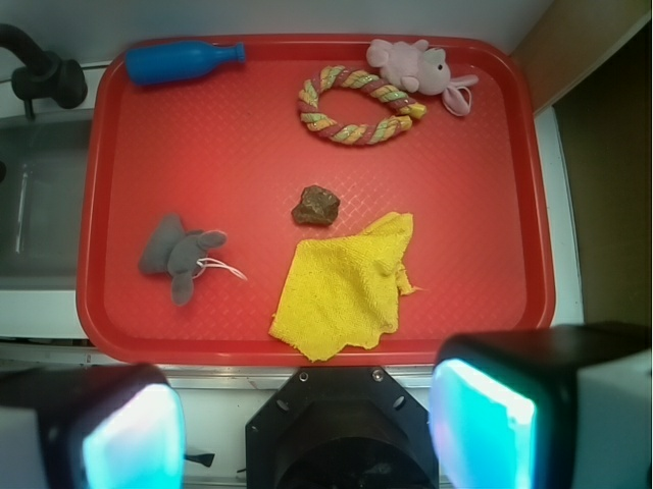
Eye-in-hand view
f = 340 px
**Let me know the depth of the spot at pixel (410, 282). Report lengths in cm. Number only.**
29

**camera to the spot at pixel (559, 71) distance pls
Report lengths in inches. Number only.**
10

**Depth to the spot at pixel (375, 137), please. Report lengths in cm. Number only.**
30

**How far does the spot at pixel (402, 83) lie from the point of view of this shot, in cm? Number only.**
30

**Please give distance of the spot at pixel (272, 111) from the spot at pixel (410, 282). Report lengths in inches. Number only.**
8

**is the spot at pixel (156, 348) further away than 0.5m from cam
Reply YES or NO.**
NO

